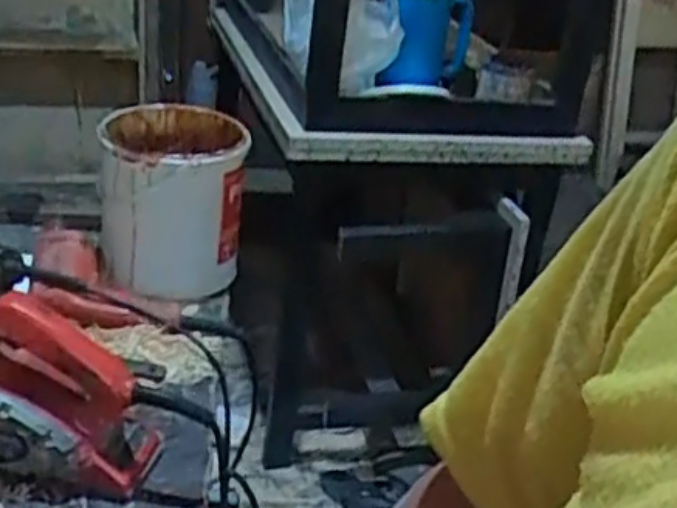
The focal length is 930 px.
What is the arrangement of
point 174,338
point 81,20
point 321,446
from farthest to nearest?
point 81,20, point 321,446, point 174,338

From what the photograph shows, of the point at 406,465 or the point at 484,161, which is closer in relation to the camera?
the point at 484,161

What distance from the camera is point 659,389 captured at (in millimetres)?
226

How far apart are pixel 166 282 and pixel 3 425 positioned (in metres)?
0.325

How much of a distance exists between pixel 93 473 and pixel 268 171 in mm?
1087

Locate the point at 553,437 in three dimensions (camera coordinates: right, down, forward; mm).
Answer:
(83, 71, 365)

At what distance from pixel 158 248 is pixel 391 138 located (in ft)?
2.052

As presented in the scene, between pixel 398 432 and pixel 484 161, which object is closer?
pixel 484 161

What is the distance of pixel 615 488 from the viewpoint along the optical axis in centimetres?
23.4

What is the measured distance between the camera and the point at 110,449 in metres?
0.831

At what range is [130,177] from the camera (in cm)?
103.2

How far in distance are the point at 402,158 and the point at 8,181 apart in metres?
1.242

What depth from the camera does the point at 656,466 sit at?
22.2 centimetres

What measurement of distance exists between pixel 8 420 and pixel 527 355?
1.871 feet

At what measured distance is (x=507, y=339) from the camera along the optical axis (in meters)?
0.389

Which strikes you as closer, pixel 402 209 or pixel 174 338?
pixel 174 338

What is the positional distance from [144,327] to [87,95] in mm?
1682

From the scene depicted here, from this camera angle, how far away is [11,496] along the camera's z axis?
818 millimetres

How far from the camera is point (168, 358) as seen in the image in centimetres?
99.7

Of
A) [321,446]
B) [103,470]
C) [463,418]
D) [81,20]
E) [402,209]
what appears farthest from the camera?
[81,20]

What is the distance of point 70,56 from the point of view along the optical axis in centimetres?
232.6

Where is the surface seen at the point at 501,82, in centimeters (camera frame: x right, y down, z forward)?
(29.0, -30.5, 167.7)

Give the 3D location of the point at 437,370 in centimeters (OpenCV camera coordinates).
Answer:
(21.3, 25.1, 201.4)
